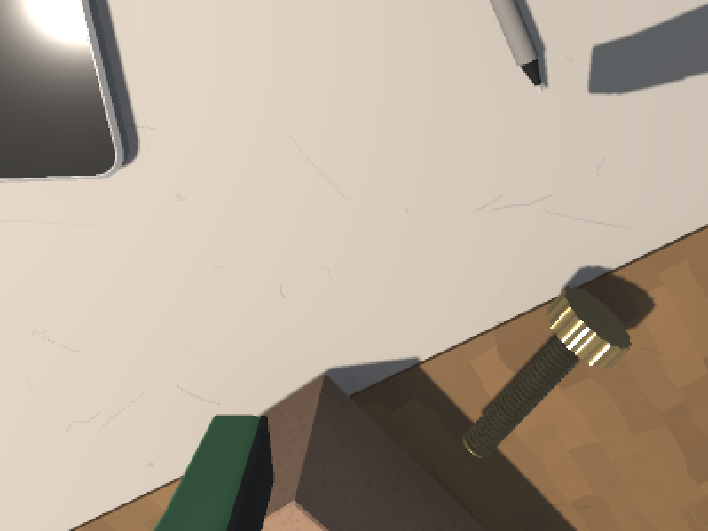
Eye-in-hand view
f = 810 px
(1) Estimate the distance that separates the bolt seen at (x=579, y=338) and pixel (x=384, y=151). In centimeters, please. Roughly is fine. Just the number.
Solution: 9
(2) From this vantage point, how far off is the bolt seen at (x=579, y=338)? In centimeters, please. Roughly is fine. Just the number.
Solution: 25
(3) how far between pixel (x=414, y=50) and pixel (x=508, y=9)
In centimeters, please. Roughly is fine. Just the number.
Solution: 3
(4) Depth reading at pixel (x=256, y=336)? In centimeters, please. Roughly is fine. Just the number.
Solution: 30
